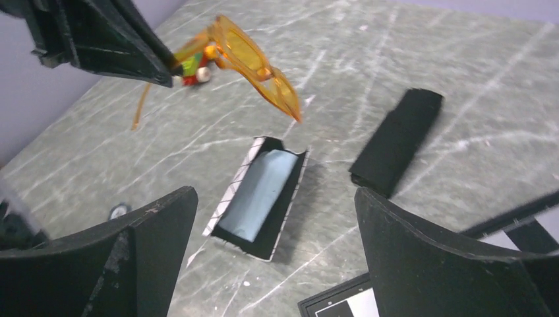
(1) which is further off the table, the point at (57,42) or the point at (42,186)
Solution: It's the point at (57,42).
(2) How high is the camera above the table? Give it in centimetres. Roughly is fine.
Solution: The camera is at 36cm.
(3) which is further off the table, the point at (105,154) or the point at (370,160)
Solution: The point at (370,160) is higher.
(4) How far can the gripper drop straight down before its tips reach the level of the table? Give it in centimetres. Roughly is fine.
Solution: The drop is 23cm.
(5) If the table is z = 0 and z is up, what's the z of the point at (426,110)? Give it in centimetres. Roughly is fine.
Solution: It's 3cm up.
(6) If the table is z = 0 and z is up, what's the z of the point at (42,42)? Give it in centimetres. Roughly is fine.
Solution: Its height is 26cm.
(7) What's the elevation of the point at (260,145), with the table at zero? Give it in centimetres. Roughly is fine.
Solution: Its height is 3cm.
